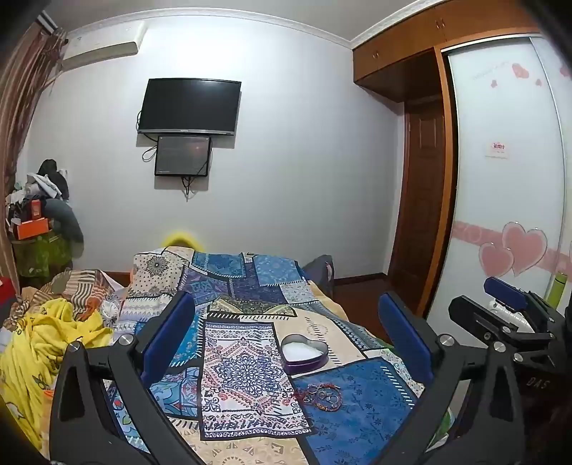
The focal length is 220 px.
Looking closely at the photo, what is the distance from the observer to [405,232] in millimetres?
2042

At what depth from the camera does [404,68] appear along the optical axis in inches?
48.31

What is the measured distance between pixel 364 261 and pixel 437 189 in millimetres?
1063

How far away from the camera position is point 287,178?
1722 mm

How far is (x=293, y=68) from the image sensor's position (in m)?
1.51

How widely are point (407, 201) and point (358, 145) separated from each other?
2.525 feet

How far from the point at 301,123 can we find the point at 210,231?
1134mm

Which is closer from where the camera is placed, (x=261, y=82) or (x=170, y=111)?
(x=170, y=111)

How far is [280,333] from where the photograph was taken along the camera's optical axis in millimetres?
499

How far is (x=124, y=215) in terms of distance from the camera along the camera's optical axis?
1.33 m

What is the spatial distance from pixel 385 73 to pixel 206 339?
214.7 cm

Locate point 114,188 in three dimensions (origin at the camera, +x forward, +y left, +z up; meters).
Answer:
(1.253, 1.286, 0.317)

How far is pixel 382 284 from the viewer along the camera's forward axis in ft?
7.17

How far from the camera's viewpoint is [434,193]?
1.68m

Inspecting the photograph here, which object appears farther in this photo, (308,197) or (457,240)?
(308,197)

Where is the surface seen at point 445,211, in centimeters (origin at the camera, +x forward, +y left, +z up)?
(101.3, -90.6, 10.7)

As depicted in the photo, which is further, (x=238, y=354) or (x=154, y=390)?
(x=238, y=354)

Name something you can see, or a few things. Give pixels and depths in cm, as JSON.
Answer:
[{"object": "TV", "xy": [190, 106], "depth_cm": 127.1}, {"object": "patchwork bedspread", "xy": [246, 361], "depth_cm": 39.4}, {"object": "open heart-shaped purple tin", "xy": [305, 354], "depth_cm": 40.4}]
